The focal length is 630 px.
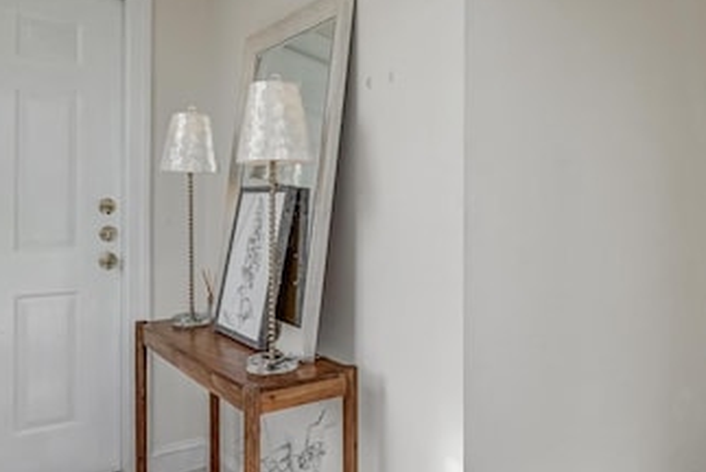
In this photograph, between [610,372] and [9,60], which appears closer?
[610,372]

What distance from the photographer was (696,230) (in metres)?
1.79

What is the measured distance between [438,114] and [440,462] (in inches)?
31.1

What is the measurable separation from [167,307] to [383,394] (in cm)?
141

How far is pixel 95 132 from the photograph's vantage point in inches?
104

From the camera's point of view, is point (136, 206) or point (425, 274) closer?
point (425, 274)

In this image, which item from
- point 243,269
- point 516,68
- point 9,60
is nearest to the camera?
point 516,68

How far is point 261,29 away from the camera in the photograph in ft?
7.37

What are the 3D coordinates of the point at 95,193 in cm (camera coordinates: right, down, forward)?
(-102, -18, 265)

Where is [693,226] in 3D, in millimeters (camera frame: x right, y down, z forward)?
(1027, -30, 1787)

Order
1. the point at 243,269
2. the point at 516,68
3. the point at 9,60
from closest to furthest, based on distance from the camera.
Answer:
the point at 516,68
the point at 243,269
the point at 9,60

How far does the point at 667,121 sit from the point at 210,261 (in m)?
1.85

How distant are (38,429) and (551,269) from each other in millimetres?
2125

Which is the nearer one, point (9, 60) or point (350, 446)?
point (350, 446)

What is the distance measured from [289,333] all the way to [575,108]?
41.7 inches

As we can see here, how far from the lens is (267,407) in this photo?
1488 millimetres

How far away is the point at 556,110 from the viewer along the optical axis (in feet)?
4.81

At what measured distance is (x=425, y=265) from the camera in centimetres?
147

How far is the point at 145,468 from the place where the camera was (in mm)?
2316

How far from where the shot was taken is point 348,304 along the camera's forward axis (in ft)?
5.84

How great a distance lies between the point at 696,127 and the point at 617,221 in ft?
1.53

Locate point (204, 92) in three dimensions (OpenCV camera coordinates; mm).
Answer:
(-629, -625, 2788)

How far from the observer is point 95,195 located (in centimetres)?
265
